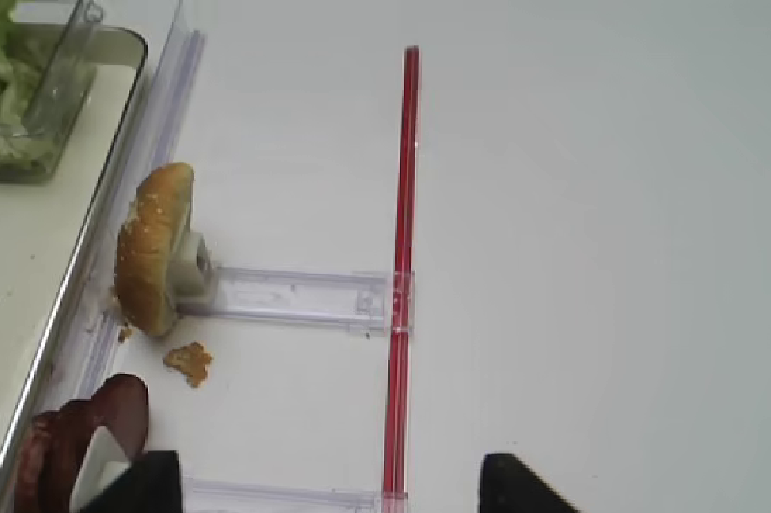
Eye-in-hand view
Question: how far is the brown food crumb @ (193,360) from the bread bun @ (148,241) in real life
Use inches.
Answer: 3.1

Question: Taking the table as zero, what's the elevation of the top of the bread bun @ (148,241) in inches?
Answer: 3.1

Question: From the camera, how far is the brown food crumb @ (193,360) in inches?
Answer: 14.8

